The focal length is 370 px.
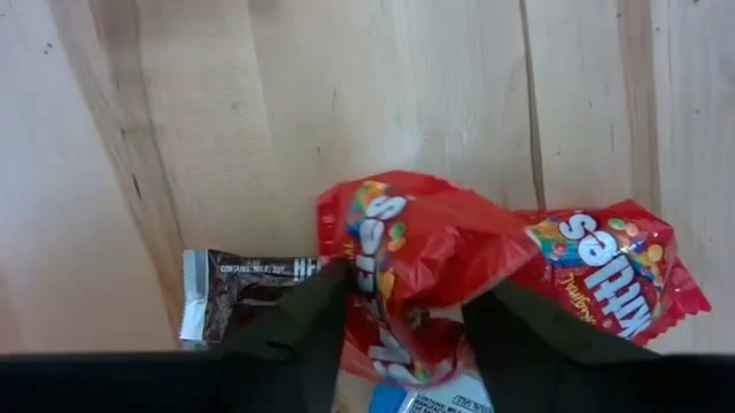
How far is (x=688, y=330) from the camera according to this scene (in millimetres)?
140

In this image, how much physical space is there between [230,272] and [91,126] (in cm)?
6.0

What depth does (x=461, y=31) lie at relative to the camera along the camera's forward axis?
0.387 ft

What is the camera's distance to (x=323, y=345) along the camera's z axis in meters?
0.073

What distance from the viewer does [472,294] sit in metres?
0.080

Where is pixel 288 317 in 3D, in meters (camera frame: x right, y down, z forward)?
(-0.015, 0.020, 0.069)

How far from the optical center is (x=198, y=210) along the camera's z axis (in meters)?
0.116

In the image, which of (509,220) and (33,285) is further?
(33,285)

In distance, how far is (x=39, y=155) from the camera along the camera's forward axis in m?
0.110

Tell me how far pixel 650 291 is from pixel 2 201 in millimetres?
196

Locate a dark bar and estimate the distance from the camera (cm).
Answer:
(248, 294), 11.3 cm

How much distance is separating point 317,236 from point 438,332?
1.93 inches

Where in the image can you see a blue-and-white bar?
[425, 399]

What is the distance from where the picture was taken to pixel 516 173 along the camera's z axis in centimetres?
12.5

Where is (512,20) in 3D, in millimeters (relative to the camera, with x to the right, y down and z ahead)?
(46, -61, 119)

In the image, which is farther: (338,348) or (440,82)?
(440,82)

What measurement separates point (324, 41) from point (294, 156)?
36 millimetres

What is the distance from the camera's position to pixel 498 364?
0.263 feet
